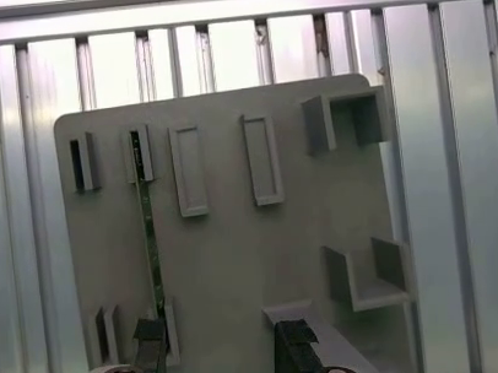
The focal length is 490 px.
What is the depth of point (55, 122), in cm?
31.1
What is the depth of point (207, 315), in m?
0.31
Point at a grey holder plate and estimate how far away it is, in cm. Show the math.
Position in the image: (254, 203)
Edges: (78, 284), (390, 235)
Size in pixels = sqrt((390 - 78)**2 + (284 - 235)**2) = 316 px
Actual size ~ 20.4 cm
Distance from the camera = focal length * actual size / size in pixels = 490 * 20.4 / 316 = 31.6 cm
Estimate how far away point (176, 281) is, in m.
0.31
